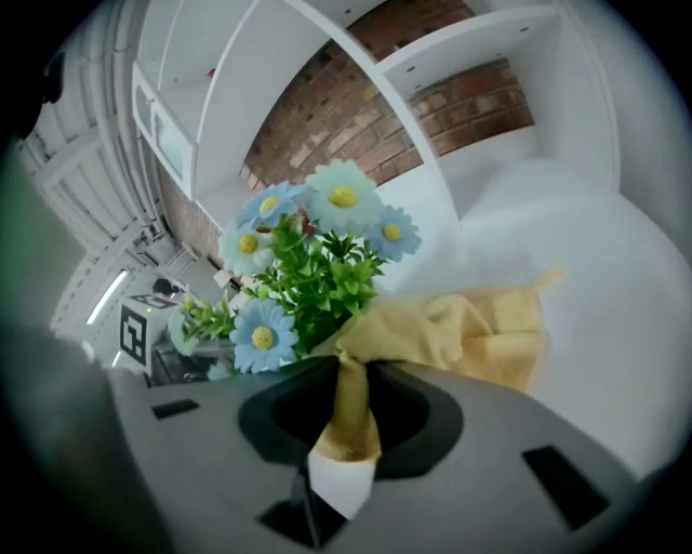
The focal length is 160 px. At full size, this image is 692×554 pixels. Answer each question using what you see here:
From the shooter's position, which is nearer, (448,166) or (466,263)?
(466,263)

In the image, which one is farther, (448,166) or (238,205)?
(238,205)

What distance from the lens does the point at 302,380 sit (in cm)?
6.7

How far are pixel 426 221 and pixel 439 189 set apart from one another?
9.1 cm

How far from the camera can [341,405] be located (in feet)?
0.302

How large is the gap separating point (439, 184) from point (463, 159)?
0.779 feet

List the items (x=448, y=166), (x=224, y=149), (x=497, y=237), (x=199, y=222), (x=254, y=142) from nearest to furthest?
1. (x=497, y=237)
2. (x=448, y=166)
3. (x=224, y=149)
4. (x=254, y=142)
5. (x=199, y=222)

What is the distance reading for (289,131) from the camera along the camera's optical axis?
471 millimetres

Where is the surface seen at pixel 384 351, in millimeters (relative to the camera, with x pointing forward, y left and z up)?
(95, -21, -46)

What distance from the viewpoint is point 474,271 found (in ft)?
0.575

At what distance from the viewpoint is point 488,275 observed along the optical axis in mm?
159

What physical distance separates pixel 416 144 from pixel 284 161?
618 mm

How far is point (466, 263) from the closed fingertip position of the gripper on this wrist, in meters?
0.192

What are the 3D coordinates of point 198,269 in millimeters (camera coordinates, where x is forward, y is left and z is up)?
(1823, 2121, 77)

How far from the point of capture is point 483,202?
0.725 ft

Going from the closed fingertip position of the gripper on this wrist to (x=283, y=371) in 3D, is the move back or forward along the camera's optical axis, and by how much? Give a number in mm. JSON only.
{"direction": "back", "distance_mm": 32}

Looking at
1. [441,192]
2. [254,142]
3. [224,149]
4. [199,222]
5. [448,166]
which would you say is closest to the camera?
[441,192]

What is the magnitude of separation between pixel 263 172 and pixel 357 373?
88.6cm

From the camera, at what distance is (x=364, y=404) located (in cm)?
9.2

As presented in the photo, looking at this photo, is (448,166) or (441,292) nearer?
(441,292)

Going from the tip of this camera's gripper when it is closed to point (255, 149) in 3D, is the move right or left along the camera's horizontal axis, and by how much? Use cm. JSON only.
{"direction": "left", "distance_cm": 41.3}

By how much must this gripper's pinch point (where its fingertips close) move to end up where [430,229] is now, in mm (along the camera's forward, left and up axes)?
(162, -150, 134)

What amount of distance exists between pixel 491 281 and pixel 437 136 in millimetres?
445

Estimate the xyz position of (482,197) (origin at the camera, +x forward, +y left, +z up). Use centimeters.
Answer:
(22.9, -23.7, 13.9)

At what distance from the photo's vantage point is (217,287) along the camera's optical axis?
6.354 feet

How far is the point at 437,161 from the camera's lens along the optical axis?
0.183 m

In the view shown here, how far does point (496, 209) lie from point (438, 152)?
0.306 meters
